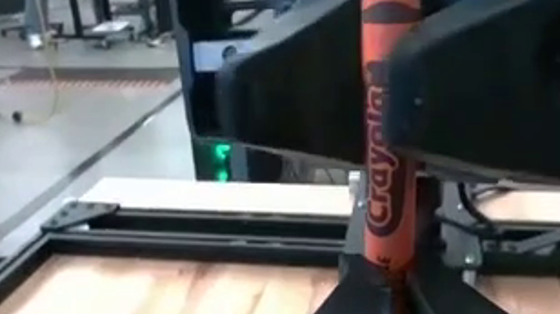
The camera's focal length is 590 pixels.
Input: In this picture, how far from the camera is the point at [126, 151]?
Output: Depth: 3.37 meters.
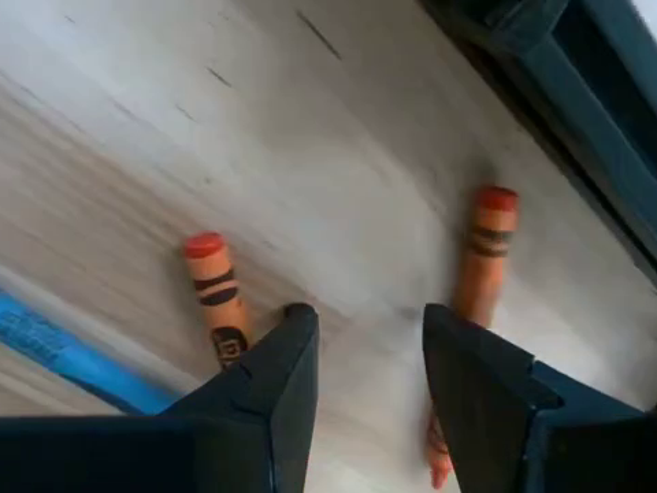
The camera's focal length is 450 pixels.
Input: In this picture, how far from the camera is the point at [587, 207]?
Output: Depth: 0.11 meters.
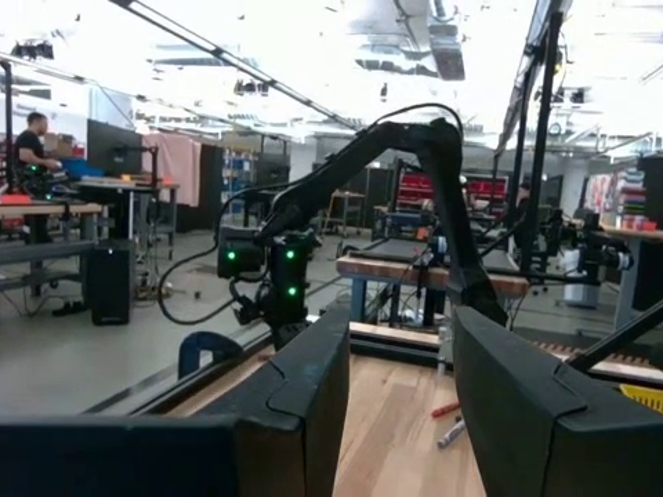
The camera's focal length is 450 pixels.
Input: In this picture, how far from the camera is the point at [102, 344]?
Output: Depth: 3.11 meters.
